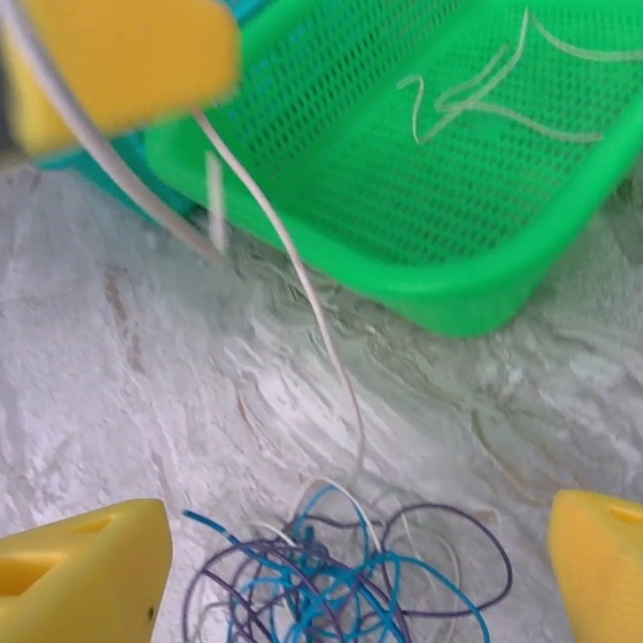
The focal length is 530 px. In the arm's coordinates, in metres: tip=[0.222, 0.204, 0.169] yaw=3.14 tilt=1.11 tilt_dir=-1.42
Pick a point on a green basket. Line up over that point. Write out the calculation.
Green basket: at (448, 228)
Where the gripper would land: (469, 626)
Error right in the image: about 0.020 m (measured in the arm's xy plane; from this camera angle, the point appears left of the landing spot)
Error up in the image: about 0.208 m
Image right, in the arm's axes = (cos(yaw), sin(yaw)) = (cos(3.14), sin(3.14)) = (-1.000, 0.002)
Image up, in the arm's axes = (-sin(yaw), cos(yaw)) = (-0.002, -1.000)
Move = error right * image right + error up * image up = 0.020 * (-1.000, 0.002) + 0.208 * (-0.002, -1.000) = (-0.020, -0.208) m
Target = tip + move = (0.222, 0.204) + (-0.020, -0.208) = (0.202, -0.004) m
Distance to move = sqrt((-0.020)^2 + (-0.208)^2) = 0.209 m
Lined up to begin with (within 0.02 m)? 0.209 >= 0.02, so no
